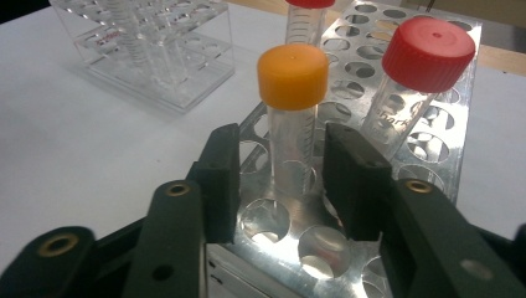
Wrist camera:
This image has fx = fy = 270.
**Question:** What's the distance from my viewpoint to the red cap at <429, 52>? Report lengths in inches.
**Answer:** 3

**Question:** Does the red cap at <429, 52> stretch wider than 2 inches?
**Answer:** no

